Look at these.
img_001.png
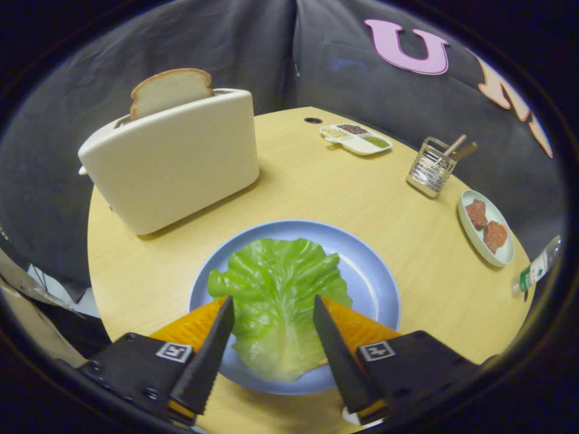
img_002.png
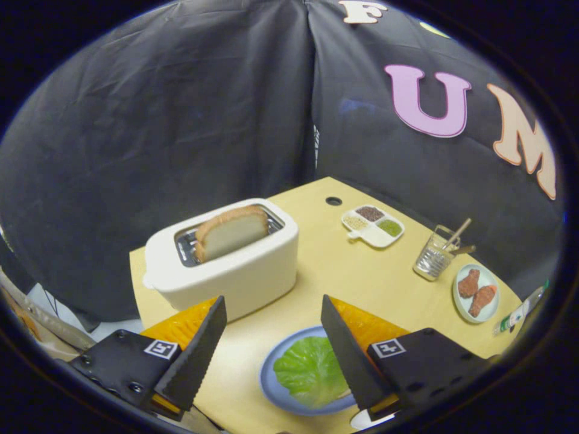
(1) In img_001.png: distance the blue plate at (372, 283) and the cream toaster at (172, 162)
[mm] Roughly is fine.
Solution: 257 millimeters
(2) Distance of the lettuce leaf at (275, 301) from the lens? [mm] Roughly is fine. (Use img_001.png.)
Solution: 136 millimeters
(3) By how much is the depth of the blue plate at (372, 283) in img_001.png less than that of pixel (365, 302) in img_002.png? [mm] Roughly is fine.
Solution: 136 millimeters
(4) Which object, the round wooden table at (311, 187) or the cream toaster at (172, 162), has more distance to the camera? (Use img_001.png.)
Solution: the round wooden table
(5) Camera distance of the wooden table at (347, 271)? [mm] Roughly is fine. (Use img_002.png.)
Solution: 390 millimeters
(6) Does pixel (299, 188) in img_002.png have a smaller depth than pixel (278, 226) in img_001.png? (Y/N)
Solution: N
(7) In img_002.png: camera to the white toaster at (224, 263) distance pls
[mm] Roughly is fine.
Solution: 199 millimeters
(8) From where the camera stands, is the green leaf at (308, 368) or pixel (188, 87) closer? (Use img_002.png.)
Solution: the green leaf at (308, 368)
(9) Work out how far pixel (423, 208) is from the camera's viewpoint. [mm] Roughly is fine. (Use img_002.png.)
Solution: 587 millimeters
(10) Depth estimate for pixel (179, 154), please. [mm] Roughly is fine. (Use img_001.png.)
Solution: 173 millimeters
